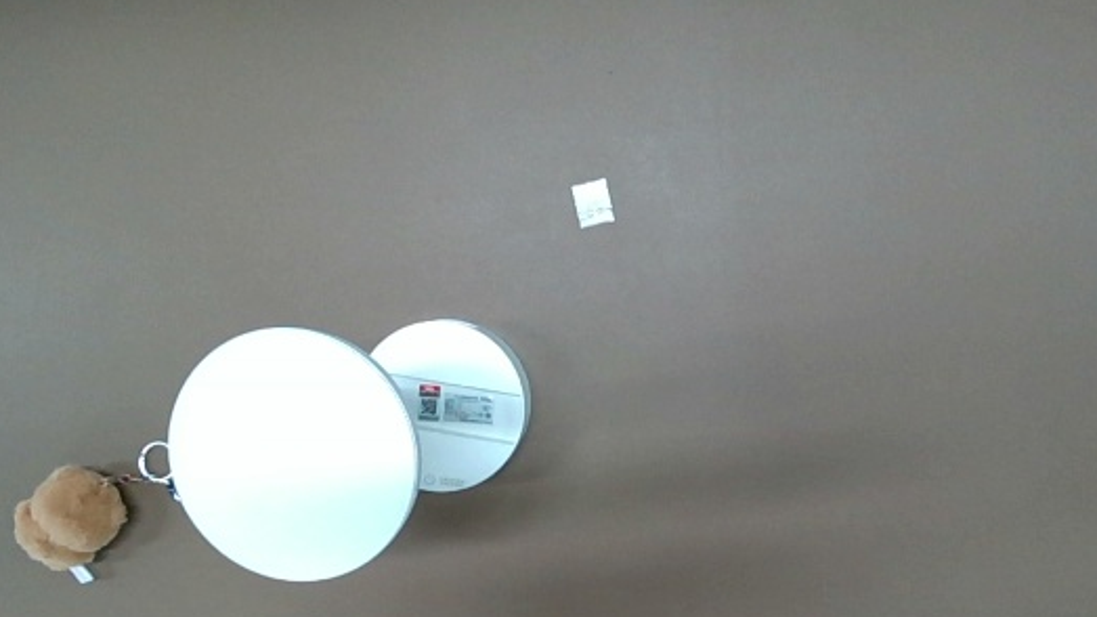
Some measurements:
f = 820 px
Operator: How far away does the small white scrap located at [592, 196] sit from the point where this was shot?
Robot: Looks like 559 mm.
Operator: So how far away from us is the orange-brown plush located at [74, 515] in this picture?
Robot: It's about 574 mm away.
Operator: Teleop here, how wide is the orange-brown plush located at [74, 515] so I can set the jaws?
Robot: About 77 mm across.
